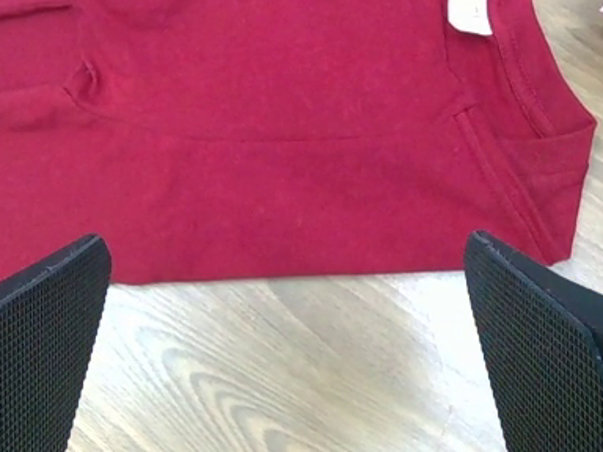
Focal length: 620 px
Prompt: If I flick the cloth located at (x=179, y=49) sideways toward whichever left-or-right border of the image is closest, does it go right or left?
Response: left

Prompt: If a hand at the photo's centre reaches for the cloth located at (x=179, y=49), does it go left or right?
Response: left

